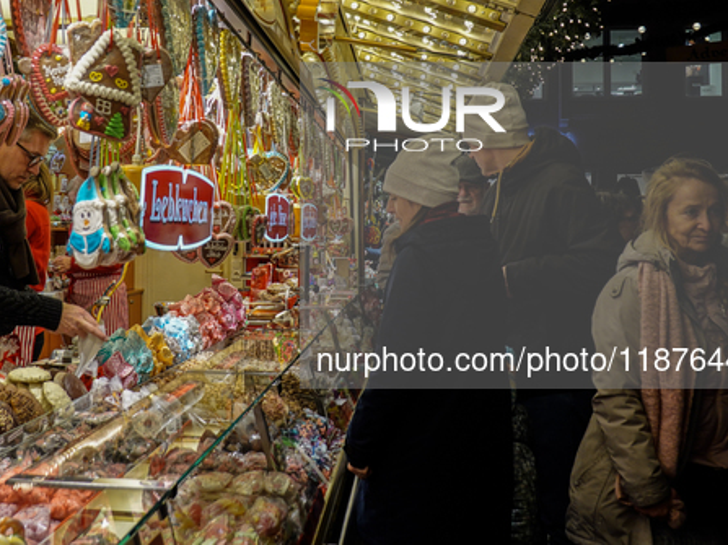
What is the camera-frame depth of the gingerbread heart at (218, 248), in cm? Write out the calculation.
Edge pixels: (202, 263), (232, 236)
Actual size parallel to the image plane ≈ 19.1 cm
Size in the image = √((232 − 202)² + (263 − 236)²) = 40 px
Focal length ≈ 700 px
Distance from the camera = focal length × actual size / size in the image = 700 × 19.1 / 40 = 334.3 cm
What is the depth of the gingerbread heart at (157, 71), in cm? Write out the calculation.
Edge pixels: (152, 49), (152, 101)
Actual size parallel to the image plane ≈ 13.7 cm
Size in the image = 101 − 49 = 52 px
Distance from the camera = focal length × actual size / size in the image = 700 × 13.7 / 52 = 184.4 cm
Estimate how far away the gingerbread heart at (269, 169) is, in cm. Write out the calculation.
Edge pixels: (269, 150), (269, 192)
Actual size parallel to the image plane ≈ 25.7 cm
Size in the image = 192 − 150 = 42 px
Distance from the camera = focal length × actual size / size in the image = 700 × 25.7 / 42 = 428.3 cm
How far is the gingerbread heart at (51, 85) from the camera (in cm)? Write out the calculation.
Edge pixels: (49, 42), (50, 124)
Actual size parallel to the image plane ≈ 20.1 cm
Size in the image = √((50 − 49)² + (124 − 42)²) = 82 px
Distance from the camera = focal length × actual size / size in the image = 700 × 20.1 / 82 = 171.6 cm
